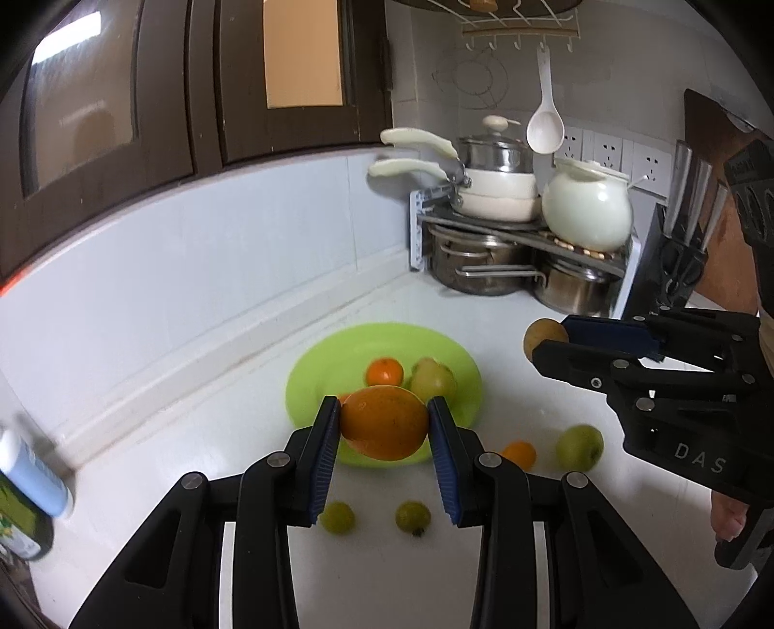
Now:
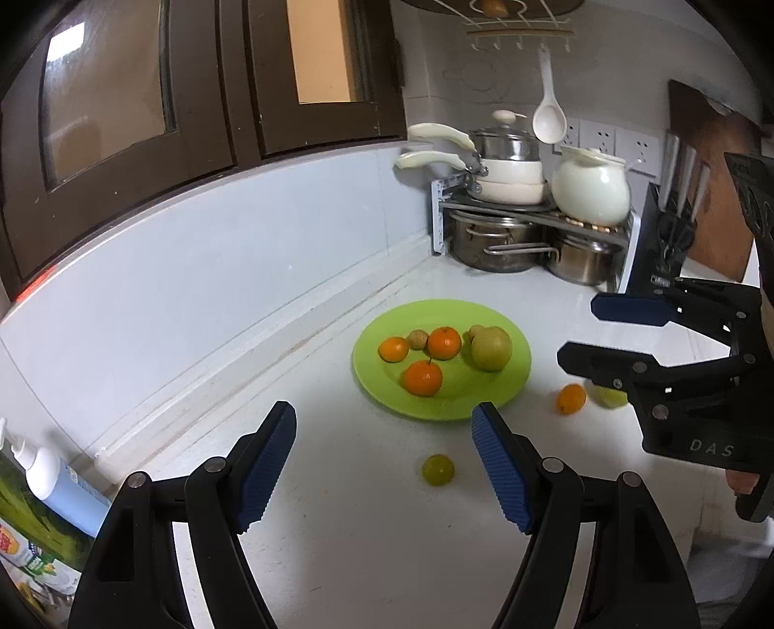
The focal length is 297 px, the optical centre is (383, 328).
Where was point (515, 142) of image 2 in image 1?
[505, 151]
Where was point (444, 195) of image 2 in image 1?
[424, 207]
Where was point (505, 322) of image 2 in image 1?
[463, 357]
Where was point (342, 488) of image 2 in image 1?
hidden
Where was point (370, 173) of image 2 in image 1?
[340, 182]
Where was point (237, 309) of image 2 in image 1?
[184, 319]
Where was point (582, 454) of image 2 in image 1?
hidden
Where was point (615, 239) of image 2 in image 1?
[610, 267]
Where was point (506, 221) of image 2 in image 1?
[488, 240]
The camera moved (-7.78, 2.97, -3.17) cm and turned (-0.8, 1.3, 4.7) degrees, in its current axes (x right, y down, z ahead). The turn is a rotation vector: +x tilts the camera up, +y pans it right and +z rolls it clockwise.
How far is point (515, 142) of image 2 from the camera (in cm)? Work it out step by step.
Same point in image 1: (505, 151)
Lens distortion: too large to triangulate
Depth by eye ≈ 42.5 cm
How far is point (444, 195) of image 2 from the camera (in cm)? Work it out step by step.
Same point in image 1: (424, 207)
Lens distortion: too large to triangulate
Depth by eye ≈ 55.1 cm
